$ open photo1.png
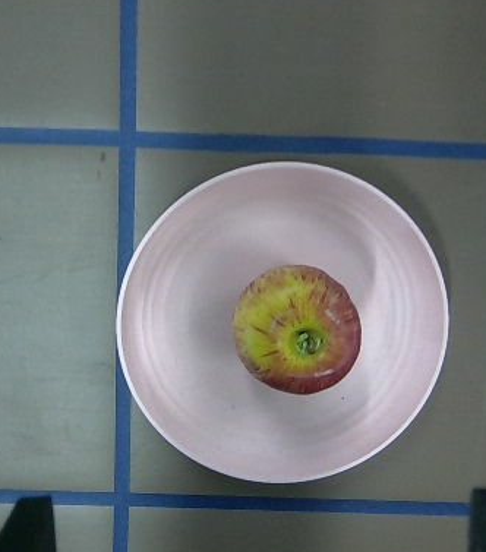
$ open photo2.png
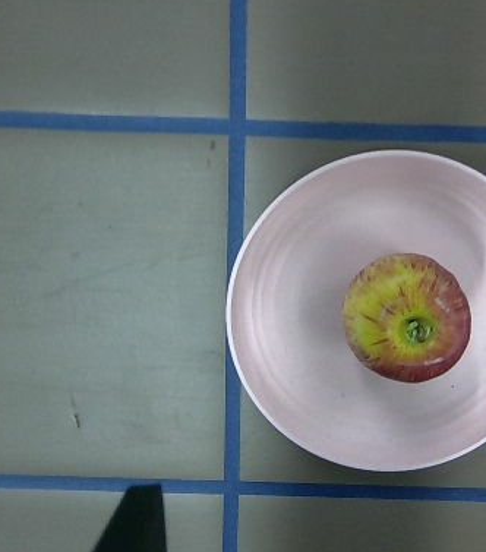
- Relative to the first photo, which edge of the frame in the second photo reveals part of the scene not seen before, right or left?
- Left
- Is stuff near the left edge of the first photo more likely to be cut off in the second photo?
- No
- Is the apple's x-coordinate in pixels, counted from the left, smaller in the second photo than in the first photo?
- No
